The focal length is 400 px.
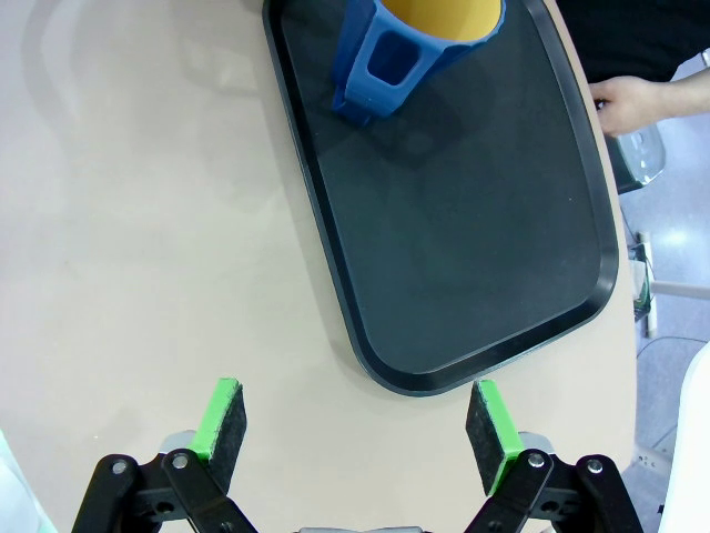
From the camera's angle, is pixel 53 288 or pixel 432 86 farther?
pixel 432 86

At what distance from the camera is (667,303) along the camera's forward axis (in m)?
1.52

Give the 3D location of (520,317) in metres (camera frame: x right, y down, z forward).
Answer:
(0.135, 0.034, 0.309)

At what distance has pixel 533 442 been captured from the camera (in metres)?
0.10

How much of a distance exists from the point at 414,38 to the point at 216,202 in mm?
163

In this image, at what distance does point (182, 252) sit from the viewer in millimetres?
248

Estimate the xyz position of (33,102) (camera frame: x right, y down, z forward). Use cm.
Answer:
(-24.5, -13.1, 20.9)

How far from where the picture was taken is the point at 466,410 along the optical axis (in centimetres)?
30.6

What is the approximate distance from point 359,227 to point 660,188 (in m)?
1.93

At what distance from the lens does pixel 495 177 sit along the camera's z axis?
29.6 centimetres

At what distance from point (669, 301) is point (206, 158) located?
2092 mm

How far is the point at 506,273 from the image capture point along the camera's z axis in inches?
11.93

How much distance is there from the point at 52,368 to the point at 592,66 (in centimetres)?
63.3

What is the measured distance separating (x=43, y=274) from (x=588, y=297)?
0.45 m

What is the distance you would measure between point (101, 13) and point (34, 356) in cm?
26.7

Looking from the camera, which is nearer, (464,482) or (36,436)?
(36,436)

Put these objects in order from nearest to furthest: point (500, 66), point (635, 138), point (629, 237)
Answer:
point (500, 66)
point (635, 138)
point (629, 237)

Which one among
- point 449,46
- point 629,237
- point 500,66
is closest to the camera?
point 449,46

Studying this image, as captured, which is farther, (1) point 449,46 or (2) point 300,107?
(2) point 300,107

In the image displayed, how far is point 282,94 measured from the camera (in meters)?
0.24

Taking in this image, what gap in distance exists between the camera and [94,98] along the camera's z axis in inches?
8.77

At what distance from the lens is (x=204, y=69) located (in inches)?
9.50

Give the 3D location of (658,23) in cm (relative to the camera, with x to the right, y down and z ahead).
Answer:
(35.0, -29.2, 29.4)
